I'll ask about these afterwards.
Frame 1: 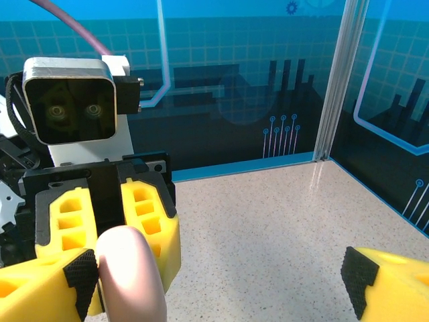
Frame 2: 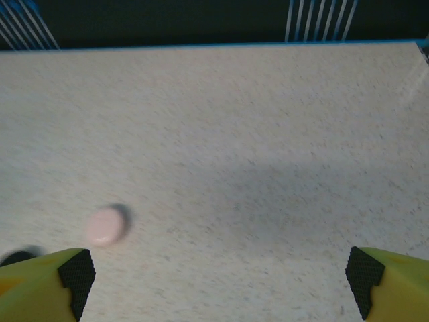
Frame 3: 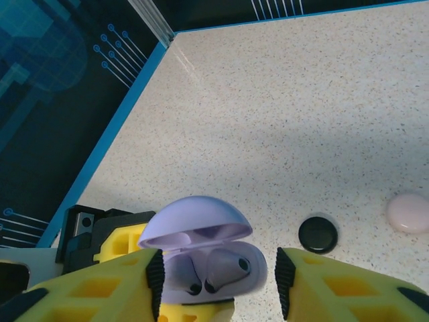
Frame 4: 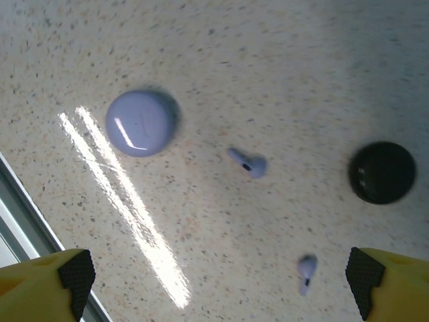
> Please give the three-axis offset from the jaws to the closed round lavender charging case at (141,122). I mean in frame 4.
0.055m to the left; 0.015m up; 0.113m forward
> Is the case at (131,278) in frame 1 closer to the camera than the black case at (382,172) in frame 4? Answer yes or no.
yes
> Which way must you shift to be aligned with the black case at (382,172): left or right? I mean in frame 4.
right
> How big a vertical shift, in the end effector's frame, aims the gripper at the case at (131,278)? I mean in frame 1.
0.004m down
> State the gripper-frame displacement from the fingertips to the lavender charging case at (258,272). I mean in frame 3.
0.015m to the right; 0.011m down; 0.005m forward
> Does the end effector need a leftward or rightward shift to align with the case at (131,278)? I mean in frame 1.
left
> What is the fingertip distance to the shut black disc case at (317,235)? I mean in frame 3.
0.284m
